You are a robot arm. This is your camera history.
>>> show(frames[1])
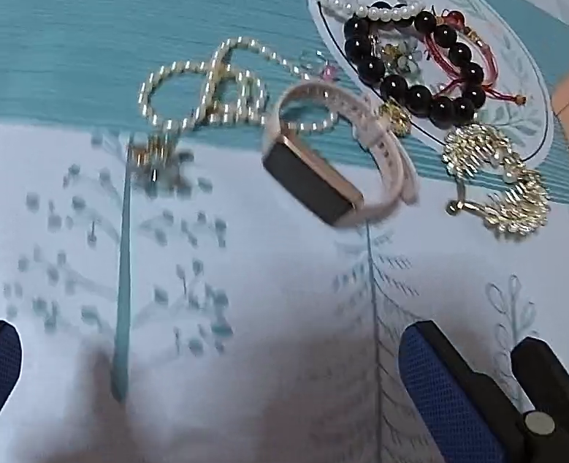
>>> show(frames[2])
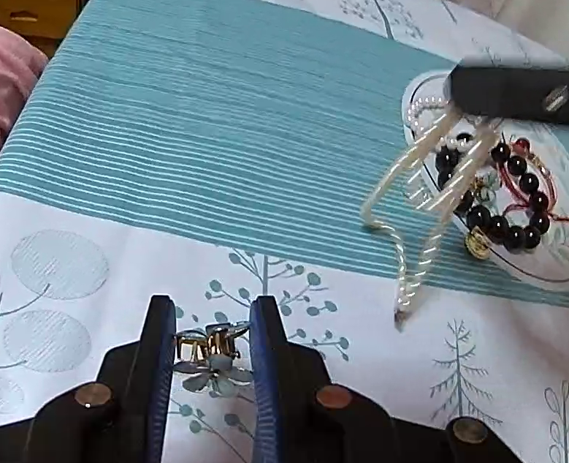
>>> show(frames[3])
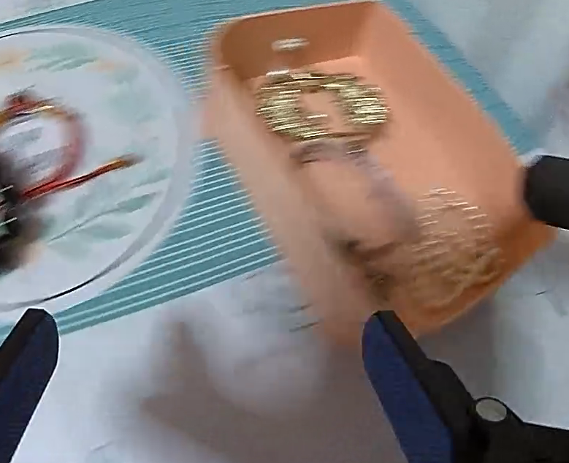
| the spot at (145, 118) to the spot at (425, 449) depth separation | 15.0 cm |
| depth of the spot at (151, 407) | 16.2 cm |
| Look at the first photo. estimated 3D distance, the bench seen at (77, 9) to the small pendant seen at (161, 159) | 10.2 cm |
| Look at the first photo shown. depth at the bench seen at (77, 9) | 19.1 cm |
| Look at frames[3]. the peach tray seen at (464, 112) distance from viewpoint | 23.1 cm |
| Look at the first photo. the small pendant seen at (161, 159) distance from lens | 17.2 cm |
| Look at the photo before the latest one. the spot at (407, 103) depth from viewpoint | 30.7 cm |
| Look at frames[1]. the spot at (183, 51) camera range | 20.0 cm |
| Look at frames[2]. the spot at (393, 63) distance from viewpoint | 33.3 cm |
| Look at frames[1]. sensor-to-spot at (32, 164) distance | 15.6 cm |
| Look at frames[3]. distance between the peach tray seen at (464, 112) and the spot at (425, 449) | 20.0 cm |
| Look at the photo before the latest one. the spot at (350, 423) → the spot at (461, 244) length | 20.2 cm |
